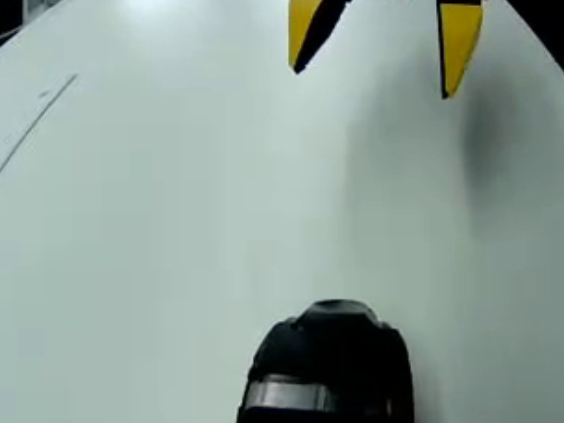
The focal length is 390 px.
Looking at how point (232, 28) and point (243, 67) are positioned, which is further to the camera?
point (232, 28)

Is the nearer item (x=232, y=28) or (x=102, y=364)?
(x=102, y=364)

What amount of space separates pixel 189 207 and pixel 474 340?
181 mm

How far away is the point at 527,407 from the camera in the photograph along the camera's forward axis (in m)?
0.132

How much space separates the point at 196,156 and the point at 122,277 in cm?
10.3

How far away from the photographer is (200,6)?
52.9 centimetres

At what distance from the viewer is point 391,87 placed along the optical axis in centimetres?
30.0

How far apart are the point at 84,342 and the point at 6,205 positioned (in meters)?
0.194

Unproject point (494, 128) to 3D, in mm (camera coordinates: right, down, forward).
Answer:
(153, -67, 254)

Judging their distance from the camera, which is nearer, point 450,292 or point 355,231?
point 450,292

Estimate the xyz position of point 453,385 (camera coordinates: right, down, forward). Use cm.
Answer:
(7.5, 7.5, 14.7)

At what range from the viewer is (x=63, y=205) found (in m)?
0.272

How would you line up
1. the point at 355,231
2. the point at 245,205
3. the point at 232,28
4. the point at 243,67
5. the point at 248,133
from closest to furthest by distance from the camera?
the point at 355,231, the point at 245,205, the point at 248,133, the point at 243,67, the point at 232,28

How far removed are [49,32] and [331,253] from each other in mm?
889

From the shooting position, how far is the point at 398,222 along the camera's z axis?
0.210 metres

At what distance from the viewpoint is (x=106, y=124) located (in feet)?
1.105

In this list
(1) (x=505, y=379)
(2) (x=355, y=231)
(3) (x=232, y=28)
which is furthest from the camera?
(3) (x=232, y=28)

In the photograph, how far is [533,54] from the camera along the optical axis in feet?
1.088

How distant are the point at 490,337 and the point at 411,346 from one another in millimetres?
40

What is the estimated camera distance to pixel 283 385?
0.079m

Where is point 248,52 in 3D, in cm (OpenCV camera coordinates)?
(-3.7, -16.3, 37.7)

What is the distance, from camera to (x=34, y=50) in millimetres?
640

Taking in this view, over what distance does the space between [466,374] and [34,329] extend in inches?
9.77
